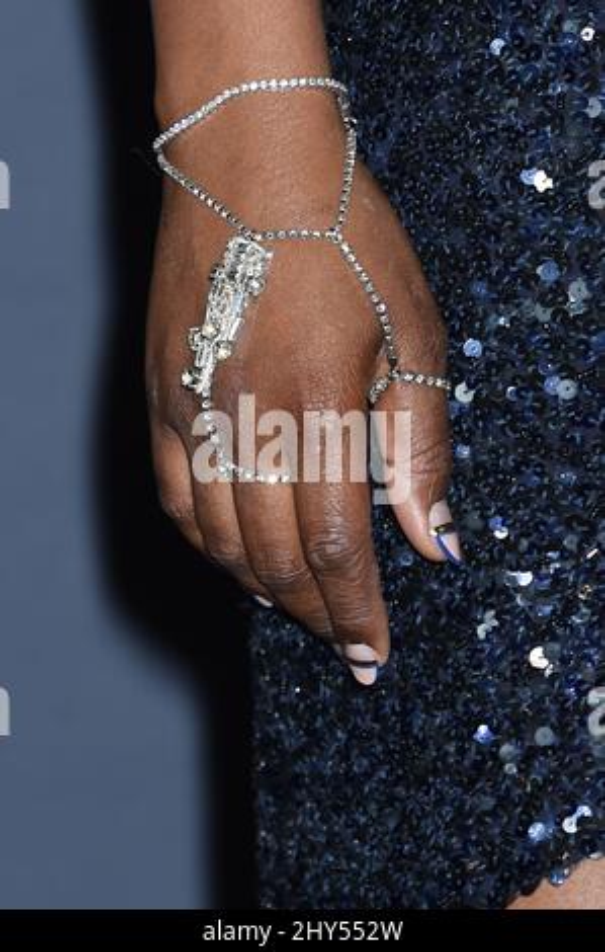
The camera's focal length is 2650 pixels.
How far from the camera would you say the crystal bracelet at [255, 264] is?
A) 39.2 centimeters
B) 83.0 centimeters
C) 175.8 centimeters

B) 83.0 centimeters

